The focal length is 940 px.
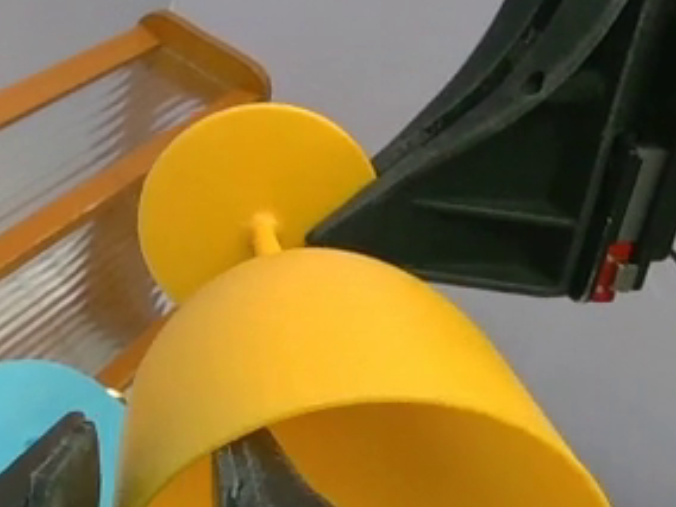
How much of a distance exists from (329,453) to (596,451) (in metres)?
0.756

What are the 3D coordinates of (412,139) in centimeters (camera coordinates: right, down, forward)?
(2.2, -3.4, 29.1)

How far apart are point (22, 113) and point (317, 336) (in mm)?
439

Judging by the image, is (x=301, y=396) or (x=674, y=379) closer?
(x=301, y=396)

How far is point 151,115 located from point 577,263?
44.4cm

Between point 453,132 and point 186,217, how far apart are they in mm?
81

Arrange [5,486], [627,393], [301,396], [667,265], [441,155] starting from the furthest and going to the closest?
1. [627,393]
2. [667,265]
3. [441,155]
4. [301,396]
5. [5,486]

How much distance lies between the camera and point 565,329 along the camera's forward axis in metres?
0.859

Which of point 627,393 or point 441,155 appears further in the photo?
point 627,393

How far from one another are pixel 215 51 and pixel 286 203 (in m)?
0.384

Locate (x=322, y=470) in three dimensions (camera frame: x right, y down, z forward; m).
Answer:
(-0.003, 0.045, 0.192)

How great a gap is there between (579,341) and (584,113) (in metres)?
0.606

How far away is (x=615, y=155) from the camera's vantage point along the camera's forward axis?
27.9 cm

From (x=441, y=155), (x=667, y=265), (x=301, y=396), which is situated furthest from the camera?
(x=667, y=265)

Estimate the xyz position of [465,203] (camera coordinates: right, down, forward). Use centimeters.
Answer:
(3.6, -1.4, 28.4)

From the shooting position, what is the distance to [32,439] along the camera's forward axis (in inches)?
12.75

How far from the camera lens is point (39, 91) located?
55.4 cm

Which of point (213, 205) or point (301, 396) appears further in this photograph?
point (213, 205)

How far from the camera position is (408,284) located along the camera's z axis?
176 mm

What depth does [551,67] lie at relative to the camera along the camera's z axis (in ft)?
0.892

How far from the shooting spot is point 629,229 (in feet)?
0.940

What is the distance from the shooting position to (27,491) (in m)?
0.100

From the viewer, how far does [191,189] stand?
27.5 cm
